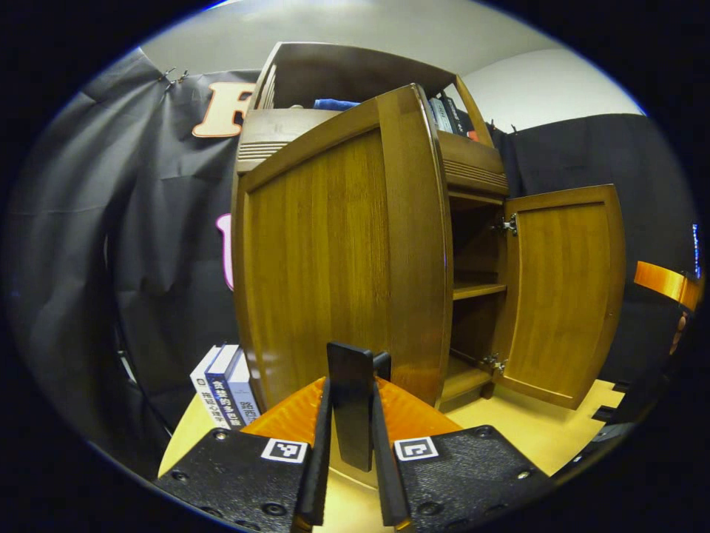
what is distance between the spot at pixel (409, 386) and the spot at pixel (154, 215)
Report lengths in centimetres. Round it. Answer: 71 cm
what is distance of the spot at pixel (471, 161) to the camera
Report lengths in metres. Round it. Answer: 0.39 m
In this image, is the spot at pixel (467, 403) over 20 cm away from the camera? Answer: yes
